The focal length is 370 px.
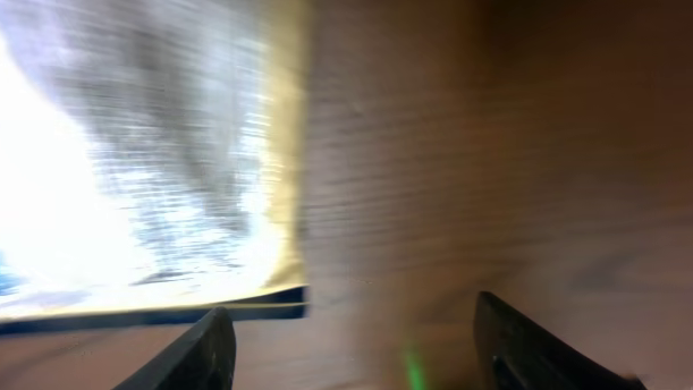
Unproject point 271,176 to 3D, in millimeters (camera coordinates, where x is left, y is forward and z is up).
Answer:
(26, 129, 7)

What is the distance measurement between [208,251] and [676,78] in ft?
0.599

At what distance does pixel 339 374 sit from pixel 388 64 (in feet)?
0.653

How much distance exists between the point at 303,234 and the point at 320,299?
0.154ft

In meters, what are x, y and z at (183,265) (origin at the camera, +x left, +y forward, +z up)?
(0.067, 0.150, -0.029)

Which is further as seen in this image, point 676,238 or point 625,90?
point 676,238

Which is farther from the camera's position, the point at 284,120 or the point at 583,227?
the point at 583,227

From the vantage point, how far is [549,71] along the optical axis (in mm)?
119

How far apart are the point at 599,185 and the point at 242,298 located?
0.544ft

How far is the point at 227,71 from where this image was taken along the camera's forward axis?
0.104m

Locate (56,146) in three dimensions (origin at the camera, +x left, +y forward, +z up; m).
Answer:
(0.088, 0.109, 0.015)

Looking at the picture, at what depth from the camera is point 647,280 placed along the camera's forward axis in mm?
216

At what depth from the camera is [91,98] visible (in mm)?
102

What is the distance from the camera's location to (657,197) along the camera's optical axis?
168 millimetres

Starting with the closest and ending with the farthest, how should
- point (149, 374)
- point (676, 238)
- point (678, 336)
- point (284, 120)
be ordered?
1. point (149, 374)
2. point (284, 120)
3. point (676, 238)
4. point (678, 336)

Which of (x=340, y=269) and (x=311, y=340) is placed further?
(x=311, y=340)

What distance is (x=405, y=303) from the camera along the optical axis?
0.632 feet

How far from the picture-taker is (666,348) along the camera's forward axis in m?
0.288

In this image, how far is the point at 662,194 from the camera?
167 mm

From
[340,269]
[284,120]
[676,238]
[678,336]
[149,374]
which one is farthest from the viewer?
[678,336]

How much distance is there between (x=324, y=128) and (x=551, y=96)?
78 millimetres

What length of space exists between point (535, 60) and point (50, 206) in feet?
0.547

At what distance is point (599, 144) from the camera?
0.142 m
